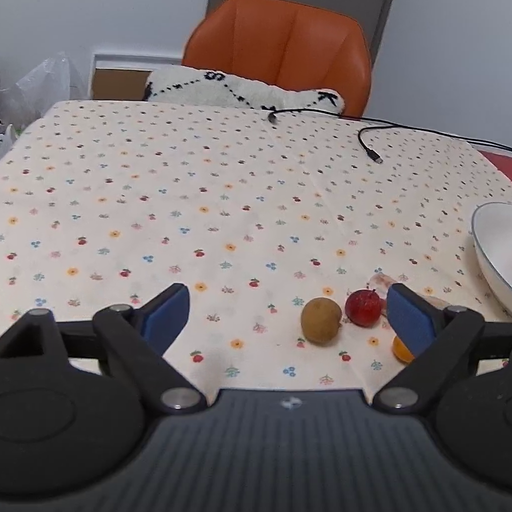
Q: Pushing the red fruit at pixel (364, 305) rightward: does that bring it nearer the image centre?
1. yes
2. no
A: 2. no
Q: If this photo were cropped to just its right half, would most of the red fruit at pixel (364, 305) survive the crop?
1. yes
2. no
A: 1. yes
